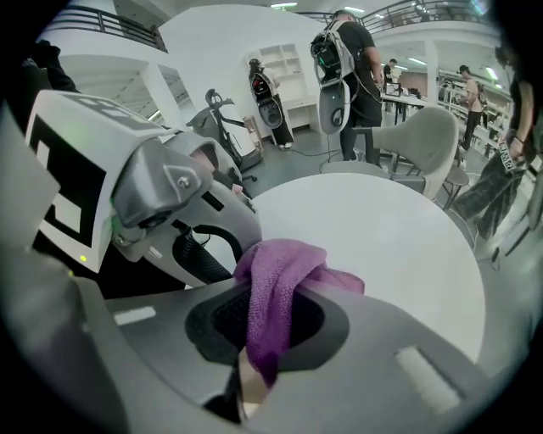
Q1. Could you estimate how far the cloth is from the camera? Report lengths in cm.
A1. 8.6 cm.

